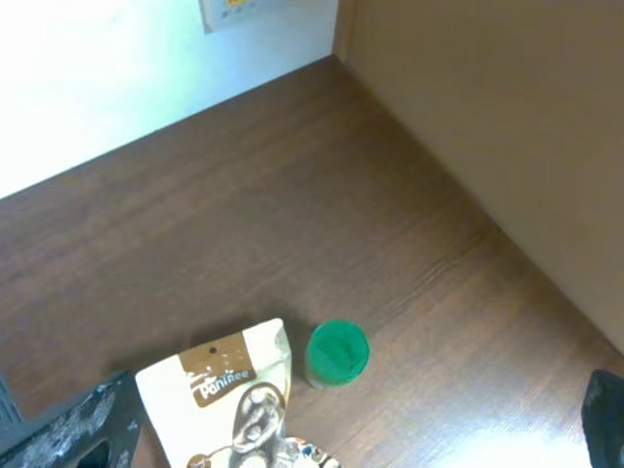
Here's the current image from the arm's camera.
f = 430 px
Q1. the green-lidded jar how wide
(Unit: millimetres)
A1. 67

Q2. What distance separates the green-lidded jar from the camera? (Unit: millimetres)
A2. 453

